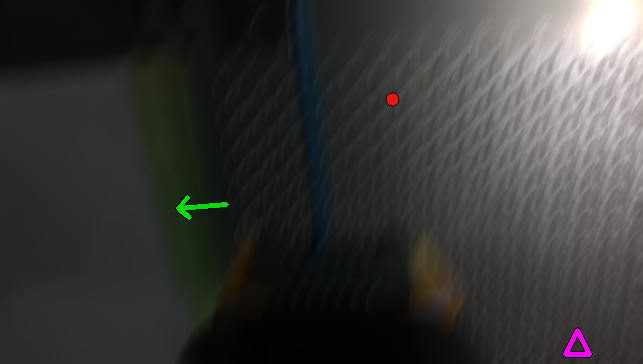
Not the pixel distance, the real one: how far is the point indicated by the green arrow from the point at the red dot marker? I get 0.205 meters.
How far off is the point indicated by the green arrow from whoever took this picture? It's about 0.399 meters away.
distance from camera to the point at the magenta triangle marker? Depth: 0.396 meters.
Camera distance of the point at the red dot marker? I'd estimate 0.339 meters.
